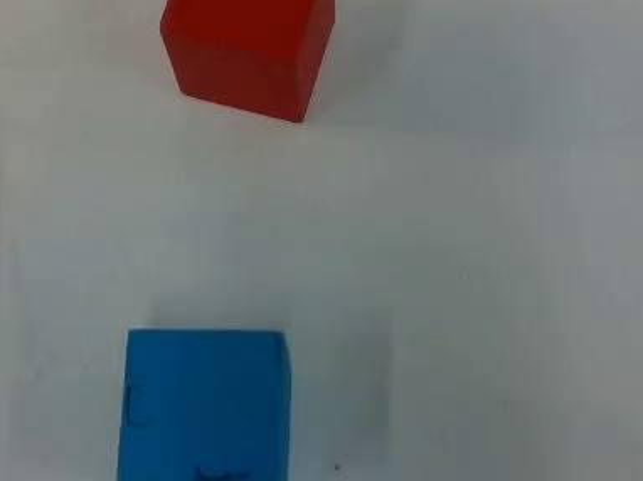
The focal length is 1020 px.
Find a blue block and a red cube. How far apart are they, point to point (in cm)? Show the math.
Blue block: at (206, 394), depth ≈ 31.2 cm
Red cube: at (248, 21), depth ≈ 34.9 cm
Difference in the image plane ≈ 12.6 cm
Depth difference = 34.9 − 31.2 = 3.7 cm
Total distance = √(difference in the image plane² + depth difference²) = √(12.6² + 3.7²) = 13.1 cm
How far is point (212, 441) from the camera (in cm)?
30.8
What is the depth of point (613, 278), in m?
0.368
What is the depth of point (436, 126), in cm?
38.8
